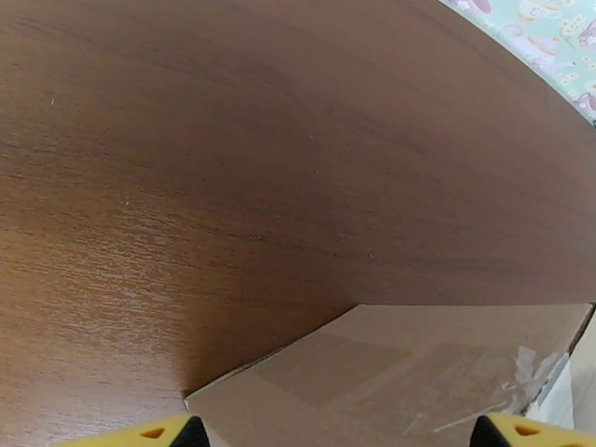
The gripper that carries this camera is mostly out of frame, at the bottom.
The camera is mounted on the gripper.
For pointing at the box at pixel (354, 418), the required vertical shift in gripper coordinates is down.
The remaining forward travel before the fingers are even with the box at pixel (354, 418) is 3.2 centimeters.
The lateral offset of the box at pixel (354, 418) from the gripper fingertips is 0.2 centimeters to the right.
